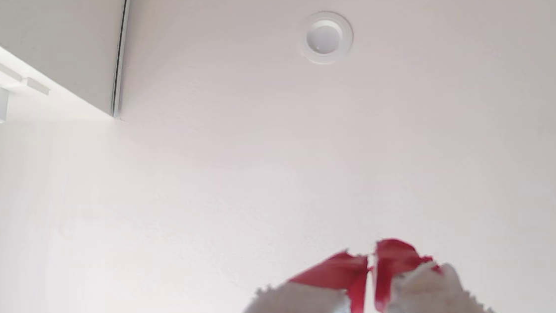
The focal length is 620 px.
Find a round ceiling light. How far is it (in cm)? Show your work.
Location: (327, 30)
Edge pixels: (300, 34), (352, 41)
Size in pixels = √((352 − 300)² + (41 − 34)²) = 52 px
Real size ≈ 4.8 cm
Distance from the camera = focal length × real size / size in pixels = 620 × 4.8 / 52 = 57.2 cm
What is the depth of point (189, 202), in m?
0.543
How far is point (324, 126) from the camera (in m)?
0.536
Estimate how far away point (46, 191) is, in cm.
57.5
